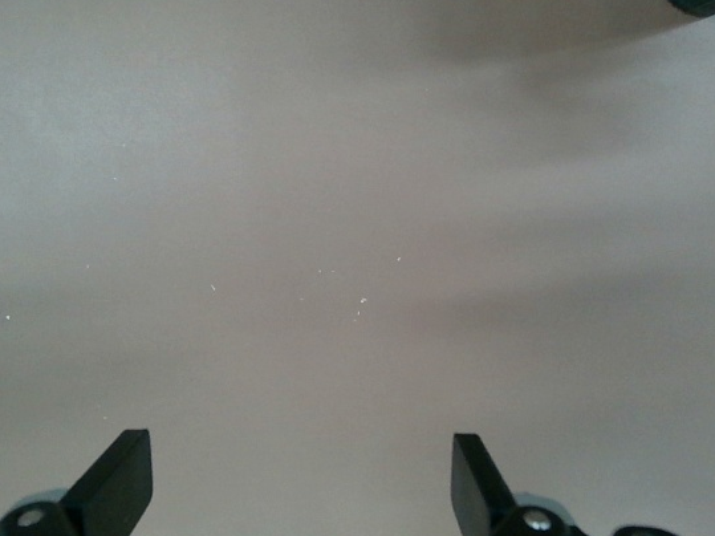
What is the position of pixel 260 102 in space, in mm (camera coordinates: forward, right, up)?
(489, -94, 159)

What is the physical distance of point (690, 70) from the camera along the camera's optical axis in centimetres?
49.4

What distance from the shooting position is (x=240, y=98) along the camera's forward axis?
1.600 feet

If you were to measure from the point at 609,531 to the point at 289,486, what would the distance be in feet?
1.228

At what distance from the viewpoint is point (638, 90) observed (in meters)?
0.497

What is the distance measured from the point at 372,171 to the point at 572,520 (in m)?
0.461

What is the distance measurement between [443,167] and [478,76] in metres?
0.091

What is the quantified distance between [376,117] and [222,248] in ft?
0.663

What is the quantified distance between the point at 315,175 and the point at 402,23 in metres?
0.164

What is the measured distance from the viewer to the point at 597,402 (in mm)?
568

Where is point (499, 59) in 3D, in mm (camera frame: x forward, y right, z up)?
(487, 134, 199)

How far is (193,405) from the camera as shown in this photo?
557mm

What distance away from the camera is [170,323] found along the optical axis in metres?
0.536

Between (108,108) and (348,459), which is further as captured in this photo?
(348,459)

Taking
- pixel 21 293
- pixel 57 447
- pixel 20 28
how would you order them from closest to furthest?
pixel 20 28 < pixel 21 293 < pixel 57 447

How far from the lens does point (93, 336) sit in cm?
53.7

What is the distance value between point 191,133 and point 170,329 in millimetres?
205

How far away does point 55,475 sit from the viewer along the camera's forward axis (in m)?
0.573

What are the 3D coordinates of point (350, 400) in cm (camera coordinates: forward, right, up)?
(56.0, -0.8, -14.3)

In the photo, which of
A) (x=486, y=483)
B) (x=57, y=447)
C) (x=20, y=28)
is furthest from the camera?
(x=57, y=447)

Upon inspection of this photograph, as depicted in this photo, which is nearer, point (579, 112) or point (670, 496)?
point (579, 112)

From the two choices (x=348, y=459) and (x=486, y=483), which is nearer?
(x=486, y=483)

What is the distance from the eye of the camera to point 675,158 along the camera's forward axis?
51.2 cm
